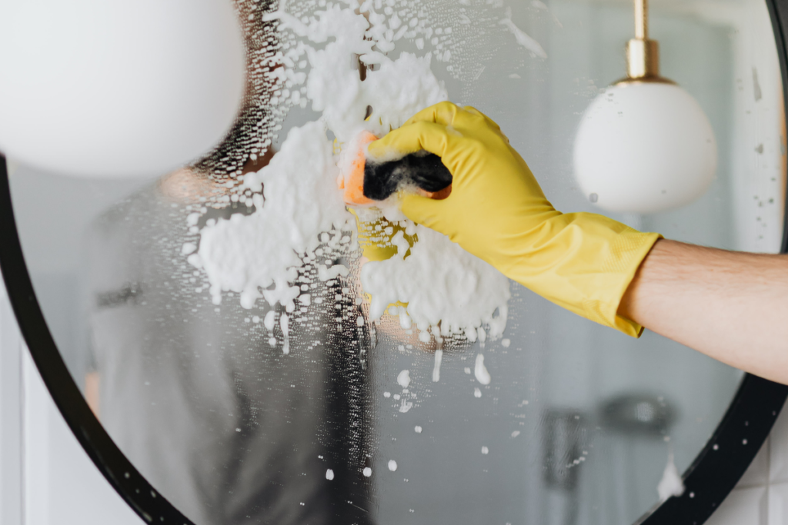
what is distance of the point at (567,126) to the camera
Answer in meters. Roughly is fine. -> Roughly 0.55 meters.
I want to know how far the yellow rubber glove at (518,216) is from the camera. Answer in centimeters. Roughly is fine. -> Roughly 49 centimeters.
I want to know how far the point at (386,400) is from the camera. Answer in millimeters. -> Roughly 516 millimeters.
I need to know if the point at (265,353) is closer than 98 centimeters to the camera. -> Yes.
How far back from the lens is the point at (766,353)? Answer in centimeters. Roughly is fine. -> Roughly 43 centimeters.
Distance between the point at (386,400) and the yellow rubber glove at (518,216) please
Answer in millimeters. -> Roughly 183 millimeters.
